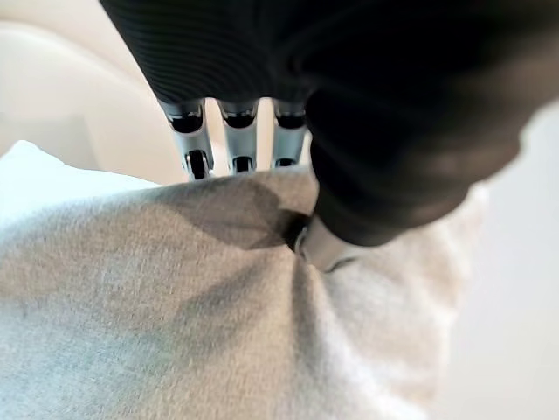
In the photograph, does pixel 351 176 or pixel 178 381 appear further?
pixel 178 381

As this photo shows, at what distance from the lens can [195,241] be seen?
10.4cm

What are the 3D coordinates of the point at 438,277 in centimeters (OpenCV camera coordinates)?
(7.6, 2.5, 13.2)

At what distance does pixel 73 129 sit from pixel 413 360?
390 millimetres

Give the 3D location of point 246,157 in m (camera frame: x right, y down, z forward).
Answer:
(-0.019, -0.036, 0.141)

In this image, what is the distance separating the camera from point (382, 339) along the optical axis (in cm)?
11.5

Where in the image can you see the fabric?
[219, 290]

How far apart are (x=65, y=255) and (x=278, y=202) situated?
0.266 feet

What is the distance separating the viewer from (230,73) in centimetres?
7.4

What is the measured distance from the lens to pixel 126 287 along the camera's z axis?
0.097 meters

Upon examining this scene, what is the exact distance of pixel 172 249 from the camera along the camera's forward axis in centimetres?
10.1

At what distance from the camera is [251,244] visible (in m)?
0.110

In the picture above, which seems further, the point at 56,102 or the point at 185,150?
the point at 56,102

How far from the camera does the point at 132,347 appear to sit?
0.094 m

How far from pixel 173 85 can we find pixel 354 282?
0.329ft

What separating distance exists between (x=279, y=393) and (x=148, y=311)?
56 mm

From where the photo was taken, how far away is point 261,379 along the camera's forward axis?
0.099 meters

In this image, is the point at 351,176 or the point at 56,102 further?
the point at 56,102
